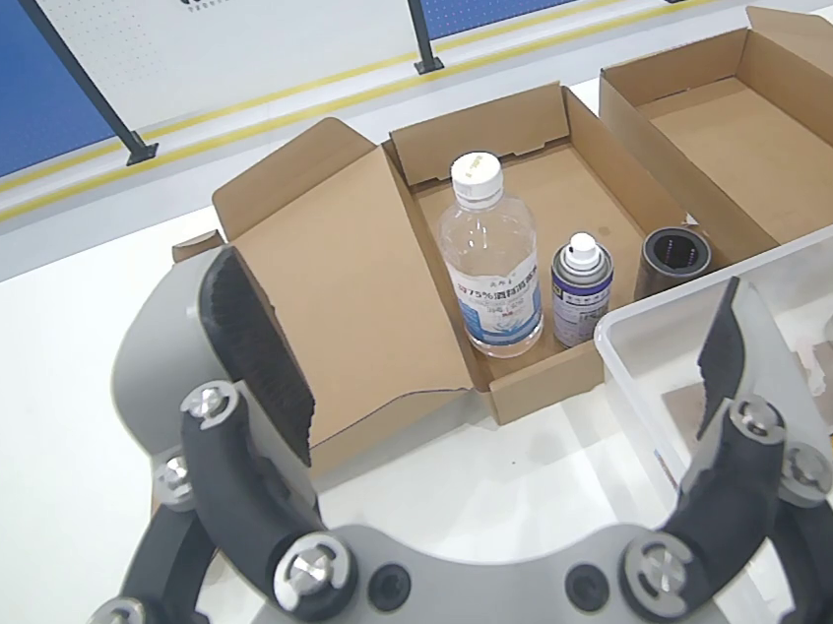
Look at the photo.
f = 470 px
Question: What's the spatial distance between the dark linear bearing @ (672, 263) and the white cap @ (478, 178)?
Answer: About 19.4 cm apart.

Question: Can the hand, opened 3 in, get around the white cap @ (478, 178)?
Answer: yes

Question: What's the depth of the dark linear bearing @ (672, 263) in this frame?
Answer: 38.0 cm.

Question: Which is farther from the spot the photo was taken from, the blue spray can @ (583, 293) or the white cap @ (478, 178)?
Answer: The blue spray can is deeper.

